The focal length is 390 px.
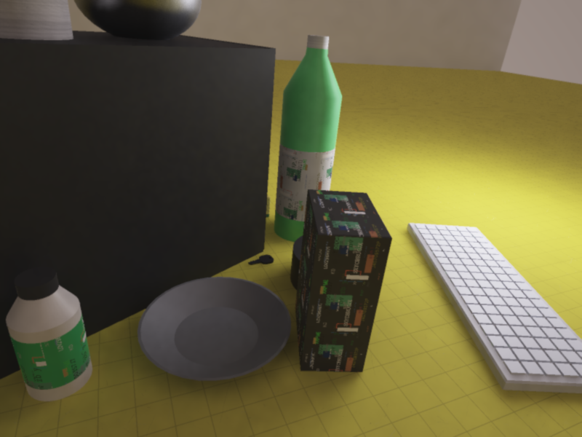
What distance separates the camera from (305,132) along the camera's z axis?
1.873 feet

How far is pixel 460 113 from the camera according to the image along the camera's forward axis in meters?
1.900

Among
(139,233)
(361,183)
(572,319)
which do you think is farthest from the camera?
(361,183)

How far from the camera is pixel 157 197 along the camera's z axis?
17.07 inches

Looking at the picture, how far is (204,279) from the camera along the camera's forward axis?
50.0 centimetres

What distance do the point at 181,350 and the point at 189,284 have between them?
0.094m

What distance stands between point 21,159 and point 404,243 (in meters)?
0.555

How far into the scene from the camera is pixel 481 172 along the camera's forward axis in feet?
3.550

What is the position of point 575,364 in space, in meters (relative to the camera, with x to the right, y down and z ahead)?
(0.310, 0.159, 0.427)

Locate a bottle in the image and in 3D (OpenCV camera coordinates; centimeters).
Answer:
(306,137), at (2.3, -11.8, 57.3)

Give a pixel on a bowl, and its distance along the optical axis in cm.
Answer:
(142, 17), 41.2 cm

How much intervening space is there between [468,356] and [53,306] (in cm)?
42.7

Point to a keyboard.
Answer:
(502, 312)

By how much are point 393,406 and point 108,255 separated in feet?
1.070

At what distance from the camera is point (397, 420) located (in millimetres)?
367

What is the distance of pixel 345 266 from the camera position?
35.3cm

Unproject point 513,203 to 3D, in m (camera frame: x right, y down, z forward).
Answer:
(0.505, -0.034, 0.889)

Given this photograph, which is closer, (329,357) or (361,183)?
(329,357)

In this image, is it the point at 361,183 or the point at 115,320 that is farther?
the point at 361,183

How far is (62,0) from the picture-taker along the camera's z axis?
347 millimetres

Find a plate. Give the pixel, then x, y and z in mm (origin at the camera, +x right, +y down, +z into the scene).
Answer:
[214,328], at (-88, 126, 450)
